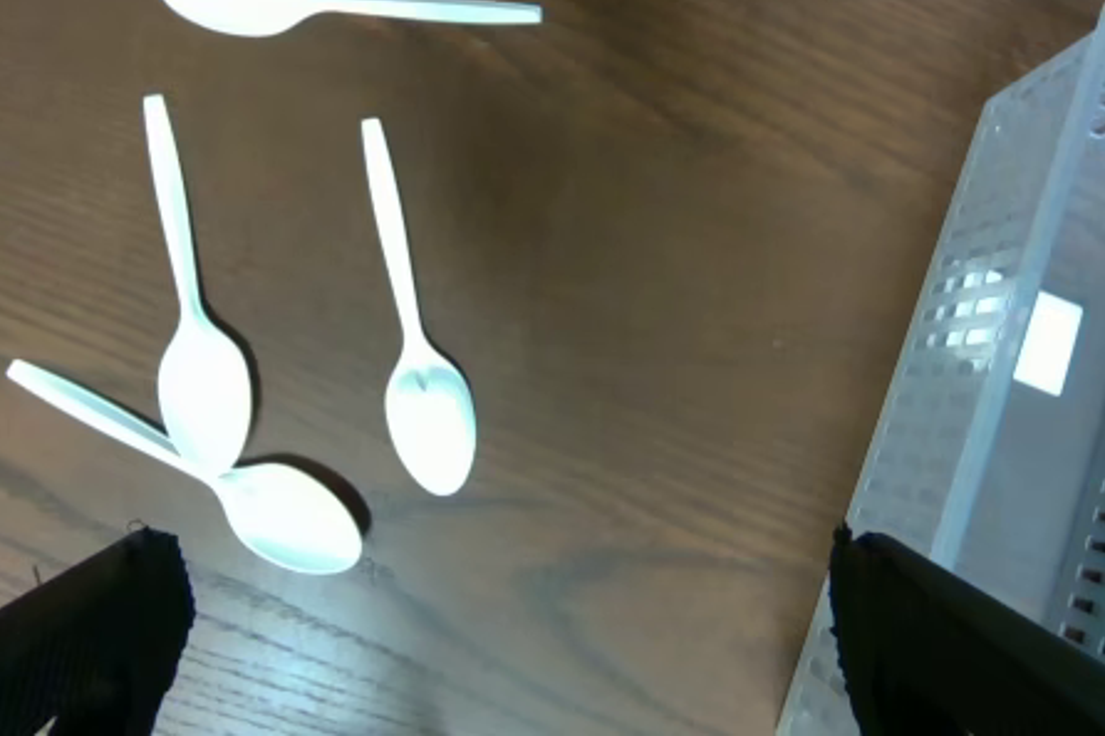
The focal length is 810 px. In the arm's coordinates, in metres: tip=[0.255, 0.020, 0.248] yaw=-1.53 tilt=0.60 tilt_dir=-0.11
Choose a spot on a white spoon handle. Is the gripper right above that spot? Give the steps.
White spoon handle: at (157, 120)
Spot straight below the gripper: (440, 444)
Gap right in the picture ~ -0.128 m
Gap up in the picture ~ 0.141 m
Picture right, in the arm's axes = (cos(yaw), sin(yaw)) = (cos(-1.53), sin(-1.53)) = (0.041, -0.999)
Picture up, in the arm's axes = (-sin(yaw), cos(yaw)) = (0.999, 0.041)
Move = gap right * picture right + gap up * picture up = -0.128 * (0.041, -0.999) + 0.141 * (0.999, 0.041) = (0.136, 0.134) m
Goal = tip + move = (0.255, 0.020) + (0.136, 0.134) = (0.391, 0.154) m
Distance to move = sqrt(0.136**2 + 0.134**2) = 0.191 m
Lined up (within 0.02 m)? 0.191 >= 0.02, so no
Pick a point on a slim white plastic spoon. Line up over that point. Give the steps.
Slim white plastic spoon: at (288, 516)
Spot straight below the gripper: (440, 444)
Gap right in the picture ~ -0.062 m
Gap up in the picture ~ -0.029 m
Picture right, in the arm's axes = (cos(yaw), sin(yaw)) = (cos(-1.53), sin(-1.53)) = (0.041, -0.999)
Picture up, in the arm's axes = (-sin(yaw), cos(yaw)) = (0.999, 0.041)
Move = gap right * picture right + gap up * picture up = -0.062 * (0.041, -0.999) + (-0.029) * (0.999, 0.041) = (-0.032, 0.061) m
Goal = tip + move = (0.255, 0.020) + (-0.032, 0.061) = (0.223, 0.081) m
Distance to move = sqrt((-0.032)**2 + 0.061**2) = 0.069 m
Lined up already (within 0.02 m)? 0.069 >= 0.02, so no
